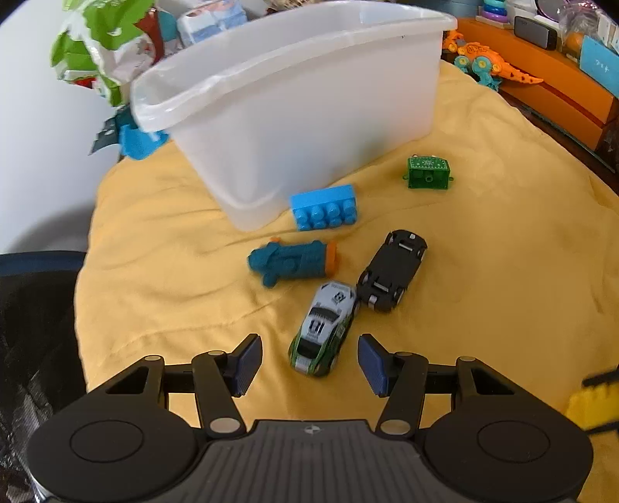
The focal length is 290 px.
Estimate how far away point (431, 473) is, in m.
0.041
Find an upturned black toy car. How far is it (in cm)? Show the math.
Location: (391, 271)
Endpoints: (371, 259), (411, 281)
Apparent size = √((411 - 371)² + (281 - 259)²) = 46 px
True size ≈ 3.0 cm
Depth = focal length × true size / apparent size = 290 × 3.0 / 46 = 18.9 cm
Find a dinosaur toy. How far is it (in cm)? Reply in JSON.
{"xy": [488, 62], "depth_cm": 26.8}
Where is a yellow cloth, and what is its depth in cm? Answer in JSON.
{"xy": [155, 252], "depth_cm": 24.7}
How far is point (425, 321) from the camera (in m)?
0.170
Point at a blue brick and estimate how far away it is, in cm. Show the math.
Location: (325, 207)
Endpoints: (292, 215), (355, 203)
Apparent size = √((355 - 292)² + (215 - 203)²) = 64 px
True size ≈ 4.6 cm
Depth = focal length × true size / apparent size = 290 × 4.6 / 64 = 20.8 cm
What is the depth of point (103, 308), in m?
0.228
